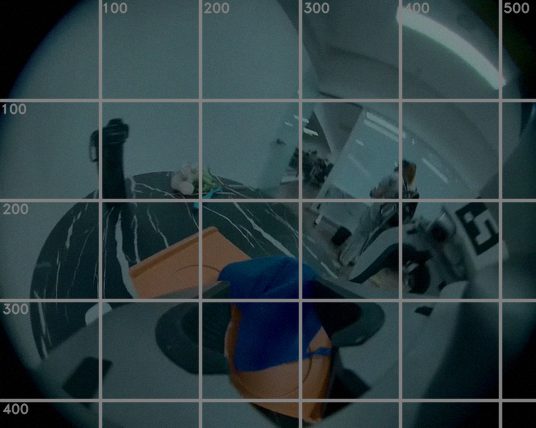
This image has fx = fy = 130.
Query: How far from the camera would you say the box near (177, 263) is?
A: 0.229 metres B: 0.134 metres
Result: B: 0.134 metres
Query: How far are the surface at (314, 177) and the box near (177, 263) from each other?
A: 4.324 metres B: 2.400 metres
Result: A: 4.324 metres
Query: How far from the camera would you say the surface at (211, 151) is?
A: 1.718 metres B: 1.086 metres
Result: B: 1.086 metres
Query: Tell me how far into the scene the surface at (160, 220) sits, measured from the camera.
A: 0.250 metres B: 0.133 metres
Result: A: 0.250 metres
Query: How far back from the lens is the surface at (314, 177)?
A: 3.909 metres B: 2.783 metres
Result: A: 3.909 metres
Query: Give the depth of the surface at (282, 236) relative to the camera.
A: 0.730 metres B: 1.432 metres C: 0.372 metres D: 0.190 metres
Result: C: 0.372 metres
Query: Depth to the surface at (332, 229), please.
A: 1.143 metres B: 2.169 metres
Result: B: 2.169 metres
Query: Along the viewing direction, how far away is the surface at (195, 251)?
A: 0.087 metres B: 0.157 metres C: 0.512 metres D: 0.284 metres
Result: B: 0.157 metres
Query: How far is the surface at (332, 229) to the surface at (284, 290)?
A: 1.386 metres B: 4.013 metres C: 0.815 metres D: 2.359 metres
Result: D: 2.359 metres
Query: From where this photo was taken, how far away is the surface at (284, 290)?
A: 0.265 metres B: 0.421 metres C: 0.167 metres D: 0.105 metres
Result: D: 0.105 metres
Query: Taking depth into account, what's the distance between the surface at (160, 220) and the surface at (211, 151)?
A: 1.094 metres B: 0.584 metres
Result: A: 1.094 metres
